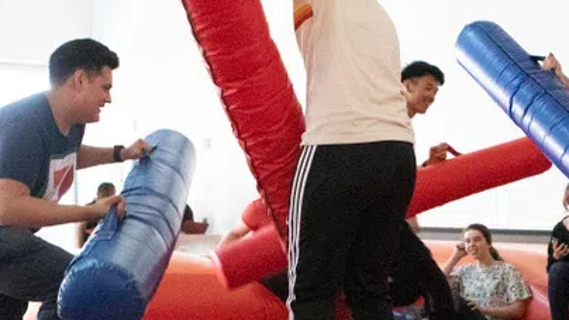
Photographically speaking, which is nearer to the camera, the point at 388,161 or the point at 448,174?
the point at 388,161

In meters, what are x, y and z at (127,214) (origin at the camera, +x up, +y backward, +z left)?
(-0.15, -2.83, 0.42)

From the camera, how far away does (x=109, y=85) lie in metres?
3.10

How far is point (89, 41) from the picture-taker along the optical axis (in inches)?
122

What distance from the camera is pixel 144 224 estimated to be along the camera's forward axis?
2800mm

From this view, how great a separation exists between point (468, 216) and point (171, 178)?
11.7 ft

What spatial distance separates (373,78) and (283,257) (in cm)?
119

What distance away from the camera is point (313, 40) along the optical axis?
2.47 m

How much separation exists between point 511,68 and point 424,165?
2.09ft

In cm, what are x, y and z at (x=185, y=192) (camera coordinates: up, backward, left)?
(-10, -334, 31)

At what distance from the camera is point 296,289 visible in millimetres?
2352

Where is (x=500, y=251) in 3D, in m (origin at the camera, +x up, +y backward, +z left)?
(-0.48, -5.32, -1.13)

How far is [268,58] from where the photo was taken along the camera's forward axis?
2.62 metres

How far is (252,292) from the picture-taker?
5.25 m

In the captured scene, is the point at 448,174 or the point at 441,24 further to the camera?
the point at 441,24

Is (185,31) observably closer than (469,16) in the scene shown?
No

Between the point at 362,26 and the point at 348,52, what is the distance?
9 centimetres

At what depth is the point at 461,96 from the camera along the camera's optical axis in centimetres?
654

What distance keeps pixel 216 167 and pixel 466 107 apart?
2.43 m

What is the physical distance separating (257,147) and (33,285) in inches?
30.9

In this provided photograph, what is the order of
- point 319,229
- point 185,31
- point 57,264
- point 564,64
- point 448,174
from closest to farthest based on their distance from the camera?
point 319,229 → point 57,264 → point 448,174 → point 564,64 → point 185,31

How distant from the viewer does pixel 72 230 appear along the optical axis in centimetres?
892

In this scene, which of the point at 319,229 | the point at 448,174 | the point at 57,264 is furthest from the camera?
the point at 448,174
